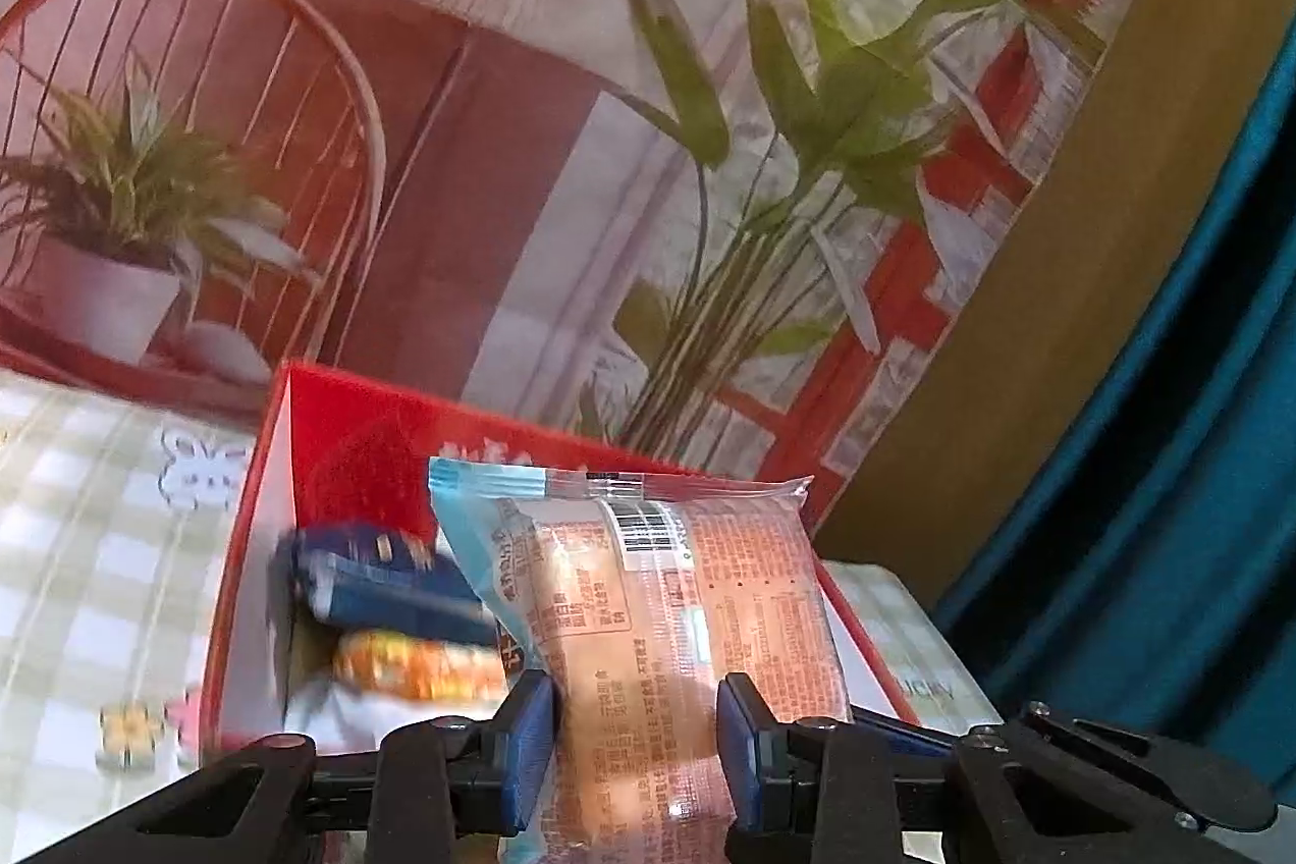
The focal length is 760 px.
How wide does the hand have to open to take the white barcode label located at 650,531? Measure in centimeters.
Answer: Around 1.7 cm across.
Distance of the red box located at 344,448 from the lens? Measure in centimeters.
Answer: Somewhere near 38.5 cm.
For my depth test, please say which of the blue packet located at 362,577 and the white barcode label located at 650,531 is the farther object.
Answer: That's the blue packet.
